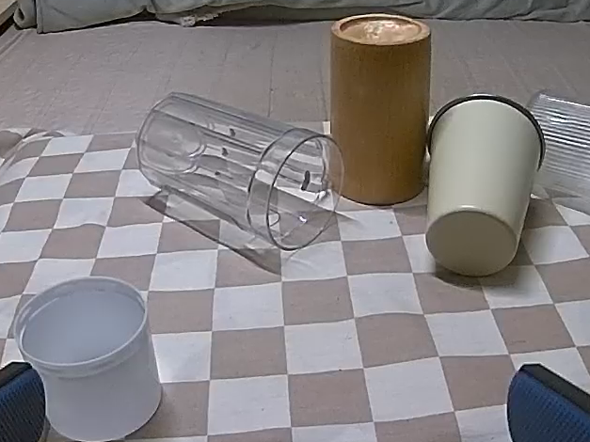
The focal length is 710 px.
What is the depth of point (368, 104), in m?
0.457
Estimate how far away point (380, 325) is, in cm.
38.1
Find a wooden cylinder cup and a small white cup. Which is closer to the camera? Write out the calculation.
Wooden cylinder cup: pixel (379, 52), depth: about 43.8 cm
Small white cup: pixel (81, 332), depth: about 32.7 cm
Comparison: 32.7 < 43.8
Closer: small white cup
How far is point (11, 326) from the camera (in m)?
0.387
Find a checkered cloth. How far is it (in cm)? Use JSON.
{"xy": [332, 379], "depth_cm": 34.9}
